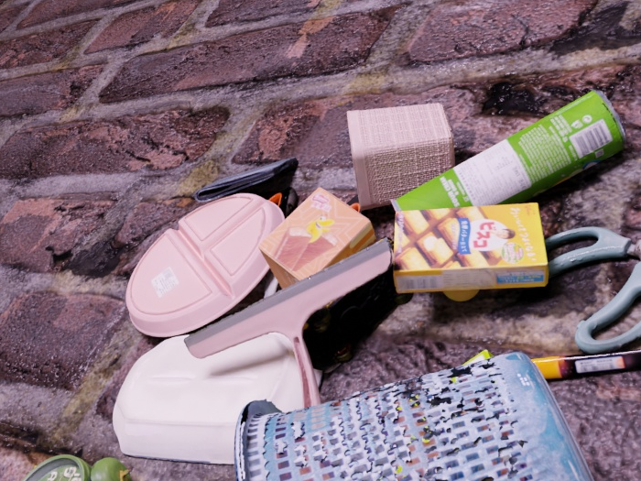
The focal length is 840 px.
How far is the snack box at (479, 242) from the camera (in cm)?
79.4
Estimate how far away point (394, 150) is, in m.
0.90
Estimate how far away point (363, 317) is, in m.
0.82
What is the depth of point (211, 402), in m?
0.88
